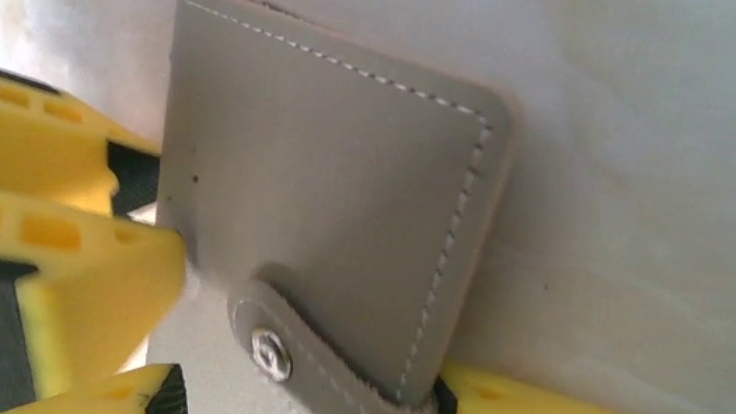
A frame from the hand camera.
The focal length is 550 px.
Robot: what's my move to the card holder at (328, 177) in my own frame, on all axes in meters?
0.004 to the right; 0.035 up; 0.011 forward
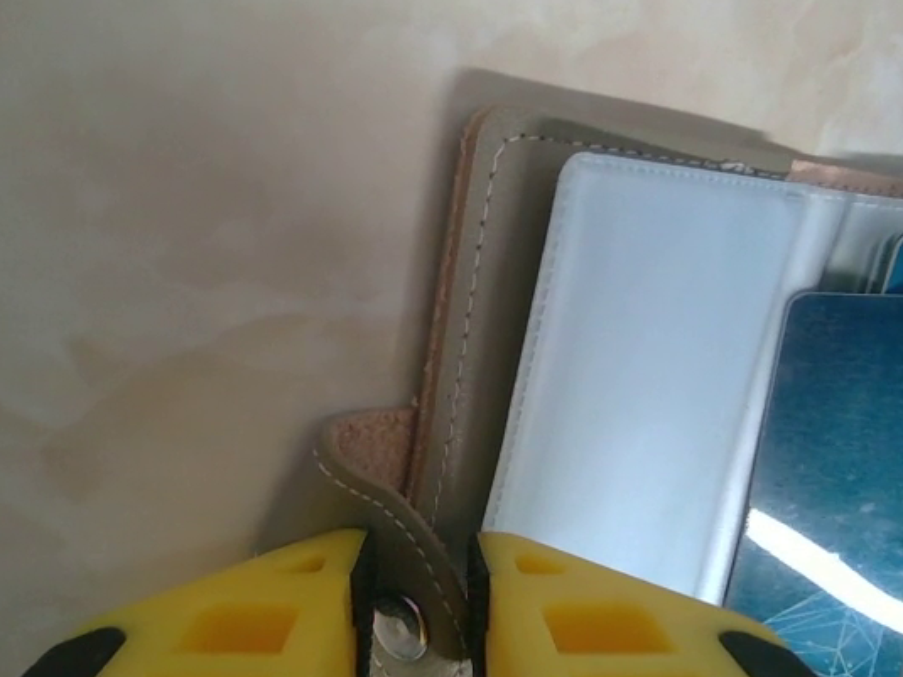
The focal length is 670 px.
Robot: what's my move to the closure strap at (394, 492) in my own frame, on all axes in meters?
0.004 to the left; 0.013 up; 0.000 forward
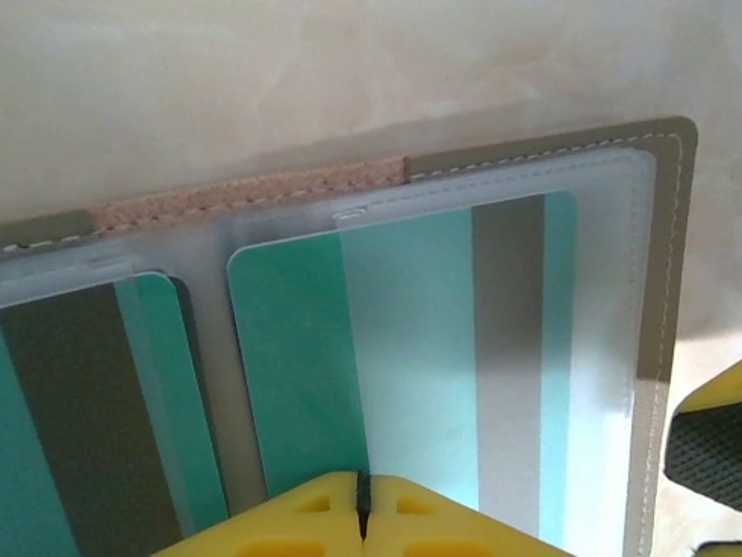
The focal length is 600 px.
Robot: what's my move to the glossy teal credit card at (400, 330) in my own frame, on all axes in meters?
0.005 to the right; 0.026 up; 0.010 forward
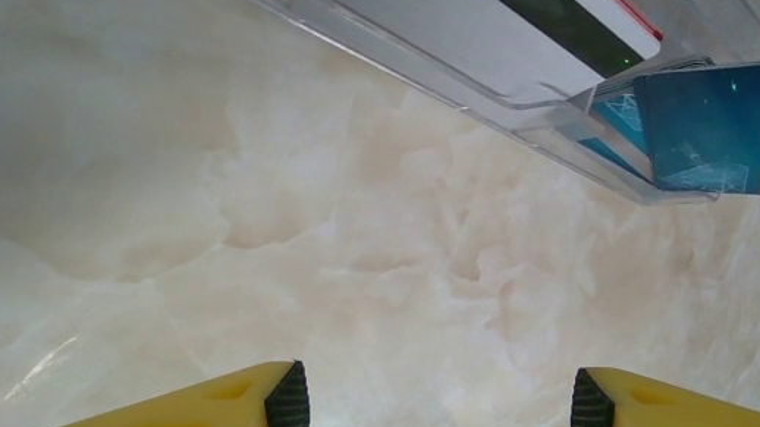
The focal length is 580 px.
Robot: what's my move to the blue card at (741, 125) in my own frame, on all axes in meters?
0.097 to the right; 0.007 up; 0.107 forward
